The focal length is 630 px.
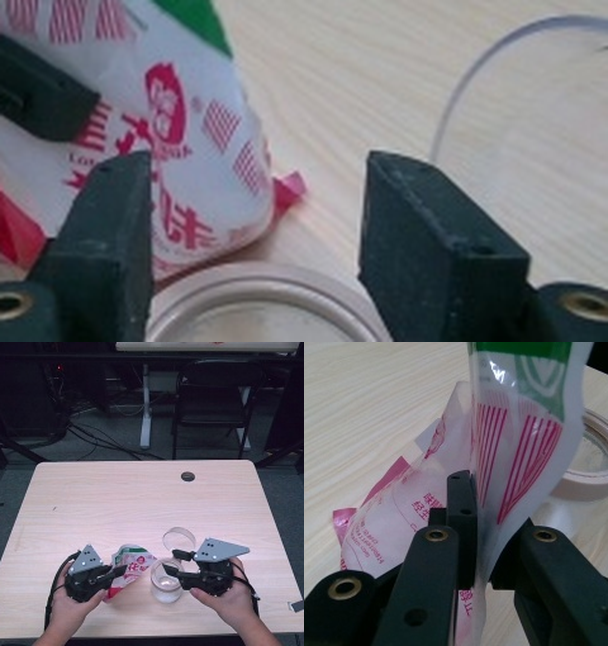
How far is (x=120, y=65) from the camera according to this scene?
17.9 cm

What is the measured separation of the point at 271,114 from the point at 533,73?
16.9cm

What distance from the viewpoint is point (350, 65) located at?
1.356 ft

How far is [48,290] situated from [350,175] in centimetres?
27.9

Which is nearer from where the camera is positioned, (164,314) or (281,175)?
(164,314)

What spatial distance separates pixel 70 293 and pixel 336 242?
24.5 centimetres

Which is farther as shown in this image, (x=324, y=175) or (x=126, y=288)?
(x=324, y=175)

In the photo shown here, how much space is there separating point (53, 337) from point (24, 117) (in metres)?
0.14

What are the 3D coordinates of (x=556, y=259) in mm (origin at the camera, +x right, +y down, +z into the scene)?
(115, 41, 313)

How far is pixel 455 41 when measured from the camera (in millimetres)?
440

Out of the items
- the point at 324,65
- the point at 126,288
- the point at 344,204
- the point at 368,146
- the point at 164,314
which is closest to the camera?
the point at 126,288

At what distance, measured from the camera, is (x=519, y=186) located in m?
0.34

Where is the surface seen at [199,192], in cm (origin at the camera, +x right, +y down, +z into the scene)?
(-3.4, 0.7, 19.9)

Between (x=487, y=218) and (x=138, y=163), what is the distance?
5.1cm

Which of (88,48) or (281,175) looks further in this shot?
(281,175)

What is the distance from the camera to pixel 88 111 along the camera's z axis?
0.19 meters

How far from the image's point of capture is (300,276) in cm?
18.0

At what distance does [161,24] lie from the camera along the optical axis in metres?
0.17

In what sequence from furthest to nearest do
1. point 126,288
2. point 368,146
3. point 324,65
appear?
point 324,65 > point 368,146 > point 126,288

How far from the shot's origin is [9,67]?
17.3 cm

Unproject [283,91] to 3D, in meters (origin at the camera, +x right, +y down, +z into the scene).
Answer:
(-0.014, -0.049, 0.390)

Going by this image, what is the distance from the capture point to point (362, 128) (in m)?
0.37

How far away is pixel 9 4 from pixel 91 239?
124mm
